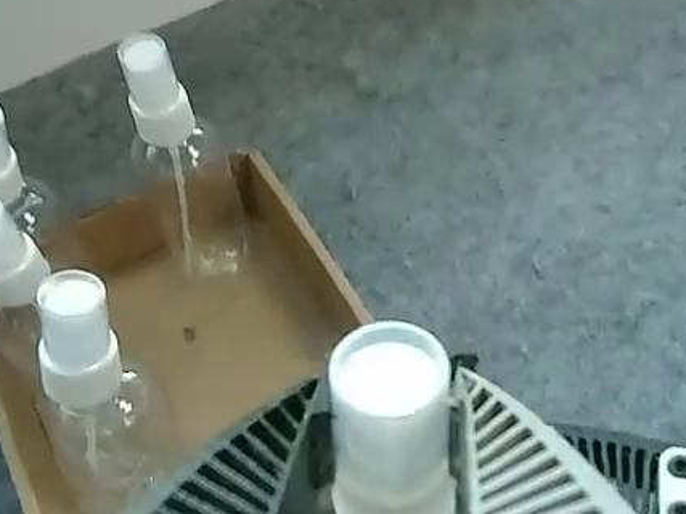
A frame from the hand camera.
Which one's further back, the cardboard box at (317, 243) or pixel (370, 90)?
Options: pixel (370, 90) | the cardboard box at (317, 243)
pixel (370, 90)
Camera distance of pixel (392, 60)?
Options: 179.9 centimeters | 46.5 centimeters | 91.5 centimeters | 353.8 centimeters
46.5 centimeters
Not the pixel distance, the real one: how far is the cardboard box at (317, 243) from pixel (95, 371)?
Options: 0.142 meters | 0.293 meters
0.142 meters
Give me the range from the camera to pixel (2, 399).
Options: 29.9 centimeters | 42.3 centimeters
29.9 centimeters
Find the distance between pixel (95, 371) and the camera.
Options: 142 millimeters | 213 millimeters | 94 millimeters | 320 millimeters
213 millimeters
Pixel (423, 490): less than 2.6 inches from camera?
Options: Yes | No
No
